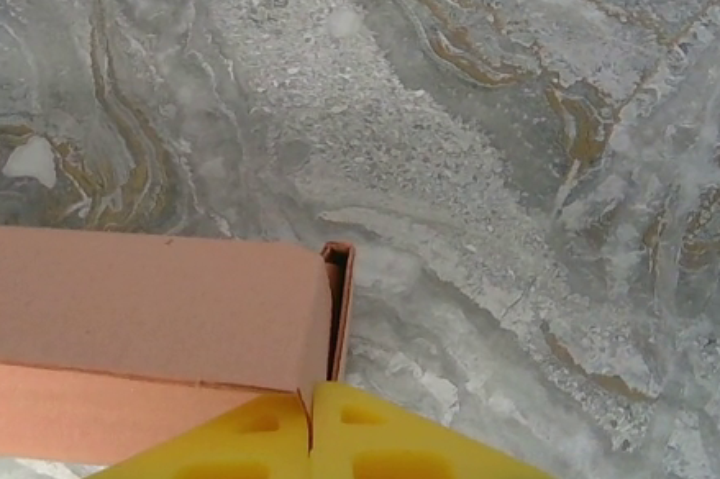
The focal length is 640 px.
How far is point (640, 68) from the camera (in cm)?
22.7
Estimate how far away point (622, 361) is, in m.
0.201
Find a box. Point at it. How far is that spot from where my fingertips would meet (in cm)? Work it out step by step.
Where the fingertips would meet: pixel (309, 420), depth ≈ 9.3 cm
Box: pixel (58, 345), depth ≈ 9.3 cm
Ahead = object depth − fingertip depth = 9.3 − 9.3 = 0.0 cm
Right of the fingertips ≈ -3.7 cm
Down from the fingertips ≈ -1.1 cm
Distance = √(ahead² + right² + down²) = √(0.0² + (-3.7)² + (-1.1)²) = 3.9 cm
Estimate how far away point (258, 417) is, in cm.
8.2
